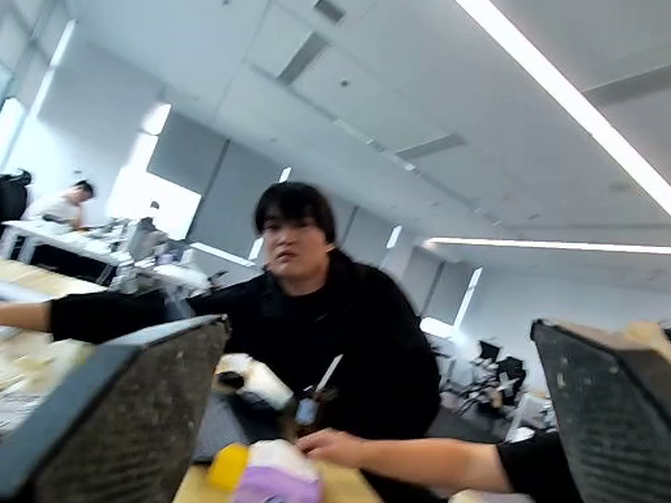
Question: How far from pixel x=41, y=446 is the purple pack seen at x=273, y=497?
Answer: Roughly 23.3 inches in a straight line.

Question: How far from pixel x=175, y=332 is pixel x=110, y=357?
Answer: Roughly 0.5 inches in a straight line.

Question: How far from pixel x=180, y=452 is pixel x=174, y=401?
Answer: Roughly 0.4 inches in a straight line.

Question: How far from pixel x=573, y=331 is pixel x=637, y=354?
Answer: Roughly 0.5 inches in a straight line.

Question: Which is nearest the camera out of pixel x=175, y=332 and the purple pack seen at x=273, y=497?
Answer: The closer one is pixel x=175, y=332.

